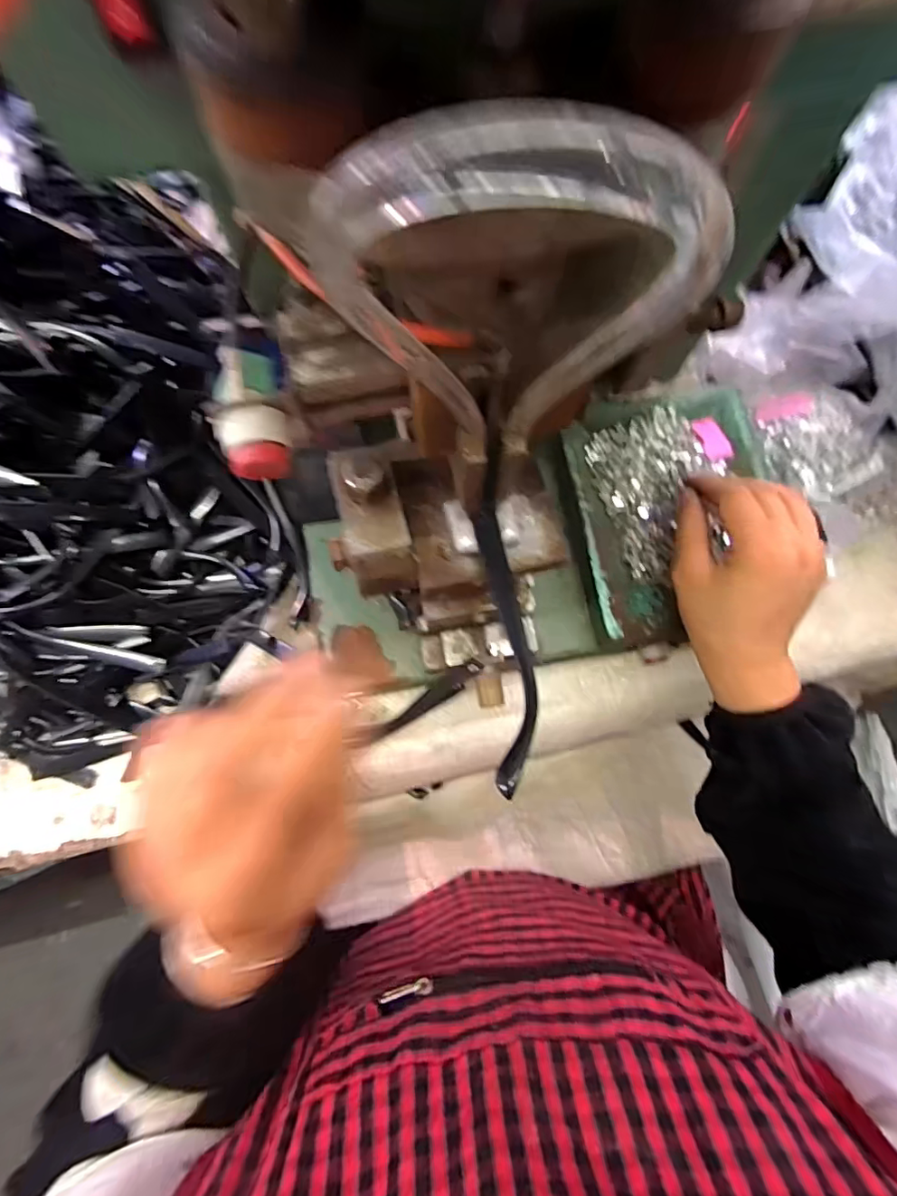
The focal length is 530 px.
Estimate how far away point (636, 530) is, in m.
0.416
